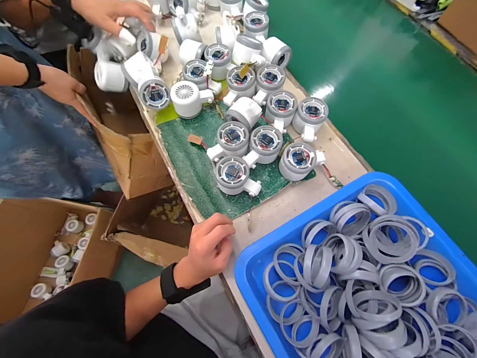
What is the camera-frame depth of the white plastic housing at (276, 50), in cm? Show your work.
Edge pixels: (263, 42), (289, 60)
Physical size across the line of sight ~ 7.4 cm
Size in the image = sqrt((289 - 263)**2 + (60 - 42)**2) = 32 px
Focal length ~ 220 px
Distance = focal length * physical size / size in the image = 220 * 7.4 / 32 = 50.9 cm
